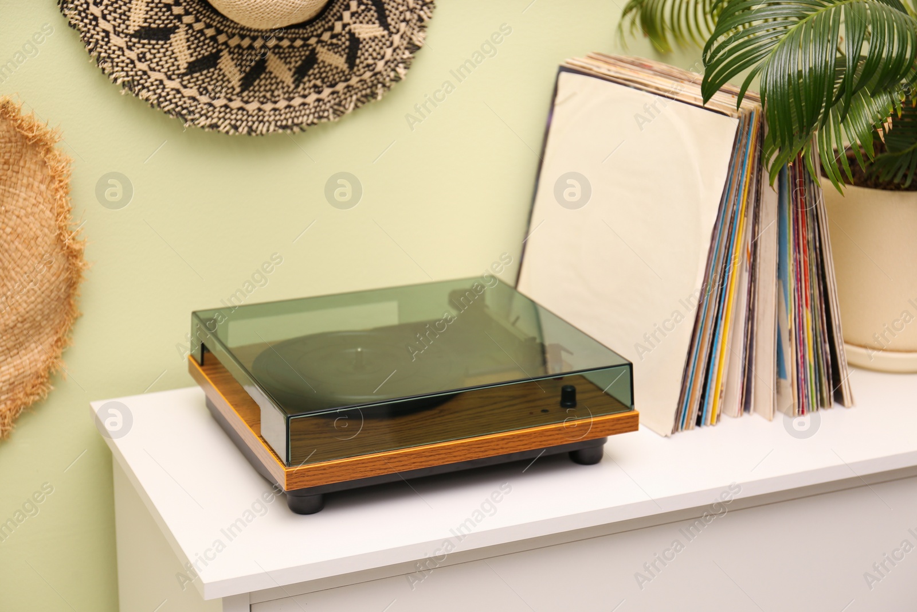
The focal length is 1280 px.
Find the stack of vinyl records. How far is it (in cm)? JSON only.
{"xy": [683, 246], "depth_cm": 130.9}
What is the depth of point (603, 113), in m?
1.42
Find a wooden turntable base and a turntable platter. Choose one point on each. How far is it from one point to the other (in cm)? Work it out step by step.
Wooden turntable base: pixel (390, 462), depth ≈ 115.8 cm
Turntable platter: pixel (355, 369), depth ≈ 123.8 cm
Offset in the image plane ≈ 8.8 cm
Depth offset = 123.8 − 115.8 = 8.0 cm
Distance = √(offset in the image plane² + depth offset²) = √(8.8² + 8.0²) = 11.9 cm
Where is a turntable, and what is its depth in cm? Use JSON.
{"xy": [406, 385], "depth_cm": 119.6}
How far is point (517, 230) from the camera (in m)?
1.56
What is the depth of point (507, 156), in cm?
152.4
